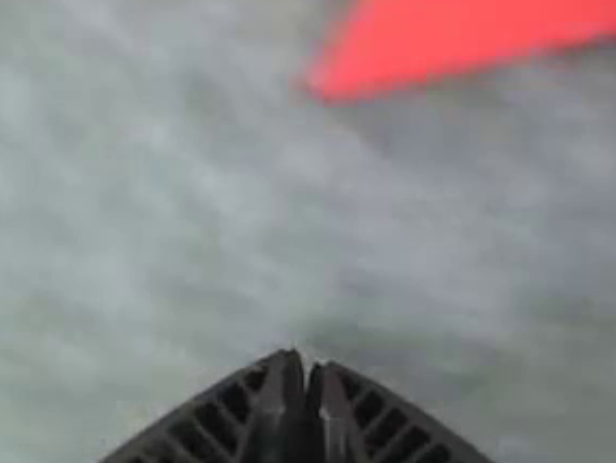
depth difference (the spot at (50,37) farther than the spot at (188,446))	2.4 cm
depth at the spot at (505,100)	14.2 cm
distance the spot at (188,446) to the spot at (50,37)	5.9 cm
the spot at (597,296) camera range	14.1 cm
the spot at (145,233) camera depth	13.3 cm
